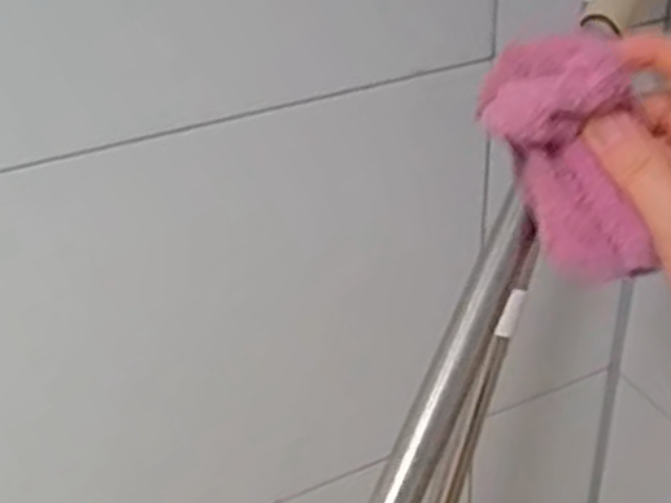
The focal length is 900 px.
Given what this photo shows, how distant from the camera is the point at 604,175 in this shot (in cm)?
35.5

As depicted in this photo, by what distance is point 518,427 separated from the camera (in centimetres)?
133.9

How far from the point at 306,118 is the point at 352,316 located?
199mm

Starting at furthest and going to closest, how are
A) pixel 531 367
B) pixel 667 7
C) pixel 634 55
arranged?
1. pixel 531 367
2. pixel 667 7
3. pixel 634 55

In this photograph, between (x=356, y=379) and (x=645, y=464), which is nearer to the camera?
(x=356, y=379)

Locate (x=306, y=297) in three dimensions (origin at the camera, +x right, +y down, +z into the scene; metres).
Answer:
(-0.027, 0.044, 0.866)

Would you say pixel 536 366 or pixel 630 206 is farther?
pixel 536 366

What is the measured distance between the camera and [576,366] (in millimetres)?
979

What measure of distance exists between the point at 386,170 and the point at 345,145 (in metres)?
0.045

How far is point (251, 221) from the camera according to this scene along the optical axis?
840mm

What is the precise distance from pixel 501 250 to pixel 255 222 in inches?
19.33

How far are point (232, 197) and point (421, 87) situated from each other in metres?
0.199

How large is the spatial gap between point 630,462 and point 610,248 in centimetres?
79.6

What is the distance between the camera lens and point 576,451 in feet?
4.338

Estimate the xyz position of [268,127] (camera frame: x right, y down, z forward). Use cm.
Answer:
(-6.1, -11.2, 81.3)

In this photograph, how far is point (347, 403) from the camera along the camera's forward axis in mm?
883

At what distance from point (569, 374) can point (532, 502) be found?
464mm

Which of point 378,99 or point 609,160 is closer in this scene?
point 609,160

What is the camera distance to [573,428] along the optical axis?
4.313 feet

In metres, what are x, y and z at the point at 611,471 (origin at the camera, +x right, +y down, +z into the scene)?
(0.334, 0.266, 1.085)

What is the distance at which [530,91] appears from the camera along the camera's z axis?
33.6 centimetres

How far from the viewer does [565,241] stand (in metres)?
0.359

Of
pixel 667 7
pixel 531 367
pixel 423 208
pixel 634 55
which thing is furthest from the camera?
pixel 531 367
